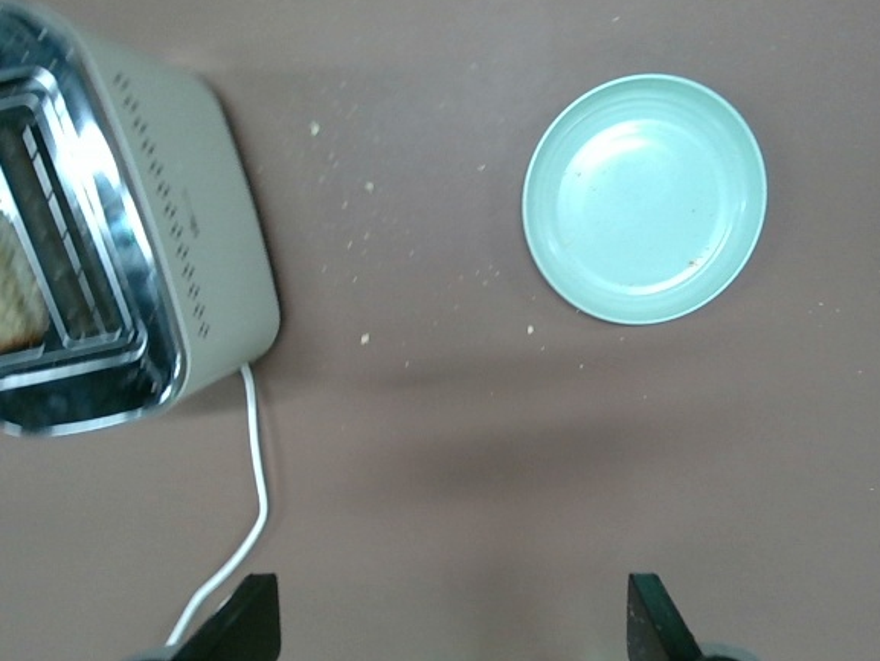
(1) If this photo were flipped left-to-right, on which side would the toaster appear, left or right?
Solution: right
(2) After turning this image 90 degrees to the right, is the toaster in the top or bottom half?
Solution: top
